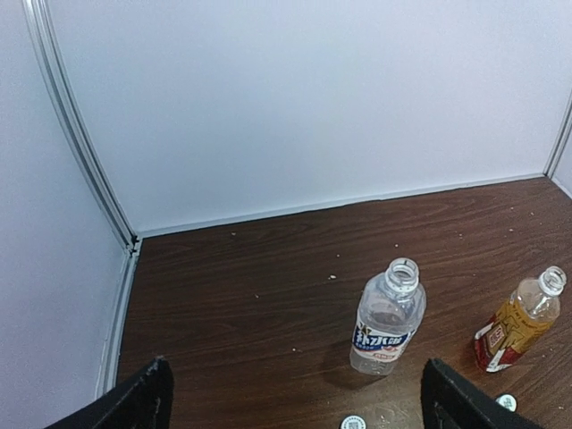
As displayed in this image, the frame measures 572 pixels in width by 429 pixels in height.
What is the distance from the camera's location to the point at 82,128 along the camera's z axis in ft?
1.429

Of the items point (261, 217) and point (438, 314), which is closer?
point (438, 314)

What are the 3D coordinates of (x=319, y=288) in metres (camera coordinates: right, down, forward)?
(0.041, 0.103, 0.472)

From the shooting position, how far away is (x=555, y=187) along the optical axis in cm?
63.5

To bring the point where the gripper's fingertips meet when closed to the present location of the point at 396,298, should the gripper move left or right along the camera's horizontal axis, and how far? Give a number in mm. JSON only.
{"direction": "right", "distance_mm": 91}

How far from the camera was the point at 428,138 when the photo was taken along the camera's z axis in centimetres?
58.1

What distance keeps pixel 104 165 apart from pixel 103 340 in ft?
1.074

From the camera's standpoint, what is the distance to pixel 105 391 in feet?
1.148

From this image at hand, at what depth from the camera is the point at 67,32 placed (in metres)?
0.328

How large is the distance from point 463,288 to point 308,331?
0.882 ft

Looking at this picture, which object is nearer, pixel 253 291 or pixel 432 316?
pixel 432 316

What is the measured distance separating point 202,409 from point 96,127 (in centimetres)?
49.8

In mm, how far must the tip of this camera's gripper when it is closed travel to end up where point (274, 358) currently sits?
323

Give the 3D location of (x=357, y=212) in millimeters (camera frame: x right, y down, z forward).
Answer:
(129, -23, 605)

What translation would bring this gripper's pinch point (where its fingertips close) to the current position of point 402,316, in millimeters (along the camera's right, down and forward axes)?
(99, 33, 162)

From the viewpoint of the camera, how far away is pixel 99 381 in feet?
1.203

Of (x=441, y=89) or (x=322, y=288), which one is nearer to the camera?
(x=322, y=288)

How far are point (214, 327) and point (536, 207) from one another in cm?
76.5

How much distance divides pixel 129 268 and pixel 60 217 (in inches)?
7.50

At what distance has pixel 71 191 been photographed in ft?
1.383

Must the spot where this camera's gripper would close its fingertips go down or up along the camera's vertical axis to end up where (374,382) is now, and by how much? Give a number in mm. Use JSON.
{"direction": "down", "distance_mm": 156}

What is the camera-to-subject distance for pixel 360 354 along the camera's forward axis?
1.040 ft

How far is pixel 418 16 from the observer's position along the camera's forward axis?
0.413 metres

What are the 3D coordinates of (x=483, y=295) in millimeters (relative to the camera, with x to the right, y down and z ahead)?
(318, 120, 426)

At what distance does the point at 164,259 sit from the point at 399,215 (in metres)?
0.474
